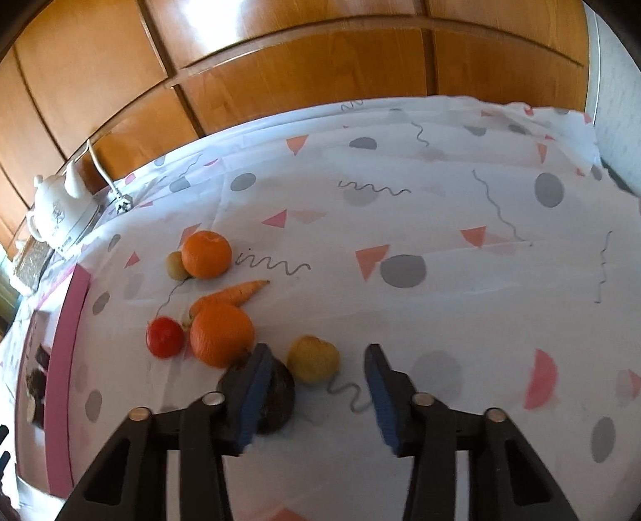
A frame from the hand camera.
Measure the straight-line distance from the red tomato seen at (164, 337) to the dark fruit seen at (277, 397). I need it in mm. 92 millimetres.
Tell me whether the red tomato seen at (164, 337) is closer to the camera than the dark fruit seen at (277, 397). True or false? False.
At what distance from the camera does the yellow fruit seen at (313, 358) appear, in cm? 11.7 centimetres.
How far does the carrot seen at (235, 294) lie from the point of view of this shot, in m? 0.166 metres.
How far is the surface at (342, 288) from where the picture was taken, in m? 0.162 metres.
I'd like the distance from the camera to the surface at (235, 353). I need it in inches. 5.0 inches.
